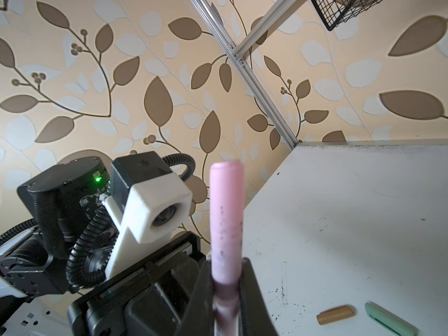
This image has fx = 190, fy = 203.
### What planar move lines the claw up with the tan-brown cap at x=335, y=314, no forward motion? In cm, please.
right by 18 / down by 26

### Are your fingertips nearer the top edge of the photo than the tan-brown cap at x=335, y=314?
yes

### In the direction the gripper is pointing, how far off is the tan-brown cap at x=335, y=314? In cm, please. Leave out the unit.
11

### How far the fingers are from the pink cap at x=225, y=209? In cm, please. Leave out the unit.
4

